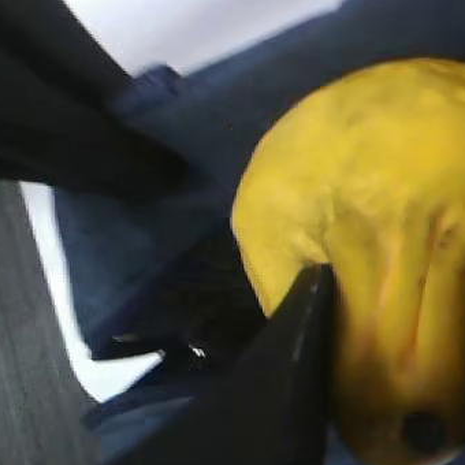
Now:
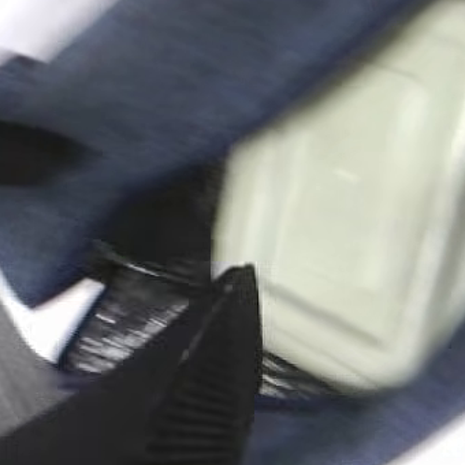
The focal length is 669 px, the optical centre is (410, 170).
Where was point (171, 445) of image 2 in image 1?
on the gripper
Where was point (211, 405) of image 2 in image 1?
on the gripper
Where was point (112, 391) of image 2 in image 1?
on the gripper
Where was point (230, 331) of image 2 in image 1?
on the gripper
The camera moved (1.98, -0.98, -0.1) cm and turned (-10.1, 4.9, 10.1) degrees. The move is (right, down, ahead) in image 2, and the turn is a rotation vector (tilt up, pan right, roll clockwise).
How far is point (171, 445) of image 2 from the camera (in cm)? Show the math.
Same point in image 1: it moves with the camera, so can't triangulate
Estimated depth ≈ 7.8 cm
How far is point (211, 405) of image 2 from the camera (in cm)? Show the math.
Same point in image 1: it moves with the camera, so can't triangulate
Estimated depth ≈ 9.3 cm
